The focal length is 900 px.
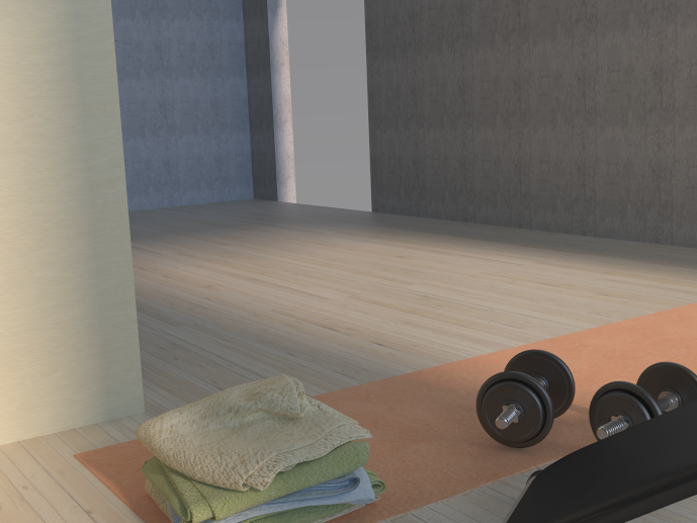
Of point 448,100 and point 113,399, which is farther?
point 448,100

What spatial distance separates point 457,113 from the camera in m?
5.95

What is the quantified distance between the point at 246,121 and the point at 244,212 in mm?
1427

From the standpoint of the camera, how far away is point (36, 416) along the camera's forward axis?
2.20 metres

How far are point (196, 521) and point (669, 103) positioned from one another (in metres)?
3.85

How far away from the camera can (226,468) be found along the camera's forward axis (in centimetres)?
157

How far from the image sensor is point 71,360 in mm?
2231

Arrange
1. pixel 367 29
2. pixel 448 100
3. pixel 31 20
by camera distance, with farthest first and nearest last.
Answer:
pixel 367 29 → pixel 448 100 → pixel 31 20

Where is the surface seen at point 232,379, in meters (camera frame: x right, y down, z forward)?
(-0.34, 0.35, 2.62)

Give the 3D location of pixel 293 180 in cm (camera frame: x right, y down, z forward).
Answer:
(-50, -73, 812)

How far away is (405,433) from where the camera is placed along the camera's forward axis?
83.8 inches

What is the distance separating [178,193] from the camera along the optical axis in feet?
26.2

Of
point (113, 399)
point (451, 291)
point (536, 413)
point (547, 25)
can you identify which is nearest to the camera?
point (536, 413)

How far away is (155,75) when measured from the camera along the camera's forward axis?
774cm

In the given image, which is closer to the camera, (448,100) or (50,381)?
(50,381)

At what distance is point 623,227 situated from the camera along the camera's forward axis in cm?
496

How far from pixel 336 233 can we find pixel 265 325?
250 centimetres

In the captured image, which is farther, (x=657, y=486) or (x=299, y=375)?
(x=299, y=375)

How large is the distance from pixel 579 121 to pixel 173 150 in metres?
4.00

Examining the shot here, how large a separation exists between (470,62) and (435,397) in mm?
3811

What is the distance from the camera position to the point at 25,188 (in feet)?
6.96

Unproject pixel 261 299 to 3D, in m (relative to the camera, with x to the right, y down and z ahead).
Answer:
(-0.37, 0.16, 3.75)

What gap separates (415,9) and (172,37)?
2.58 metres
